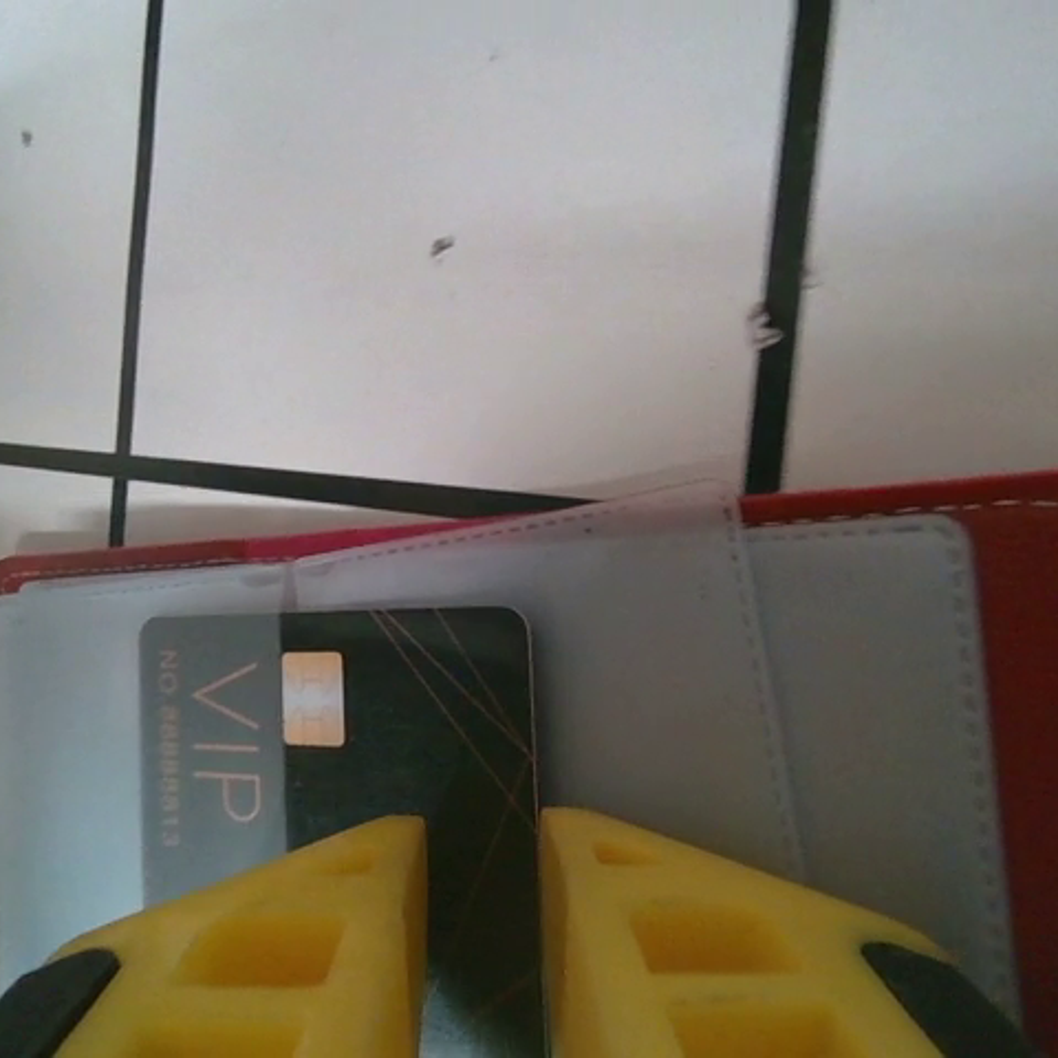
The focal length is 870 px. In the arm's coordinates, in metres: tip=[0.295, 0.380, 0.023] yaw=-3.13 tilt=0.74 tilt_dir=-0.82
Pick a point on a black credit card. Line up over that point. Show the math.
Black credit card: at (422, 706)
Spot straight below the gripper: (482, 858)
Offset right in the picture ≈ -0.007 m
Offset up in the picture ≈ 0.016 m
Picture right, in the arm's axes = (cos(yaw), sin(yaw)) = (cos(-3.13), sin(-3.13)) = (-1.000, -0.012)
Picture up, in the arm's axes = (-sin(yaw), cos(yaw)) = (0.012, -1.000)
Move = offset right × picture right + offset up × picture up = -0.007 × (-1.000, -0.012) + 0.016 × (0.012, -1.000) = (0.007, -0.016) m
Goal = tip + move = (0.295, 0.380) + (0.007, -0.016) = (0.302, 0.364) m
Length of the move = √(0.007² + (-0.016)²) = 0.017 m
Lined up already (within 0.02 m)? 0.017 < 0.02, so yes
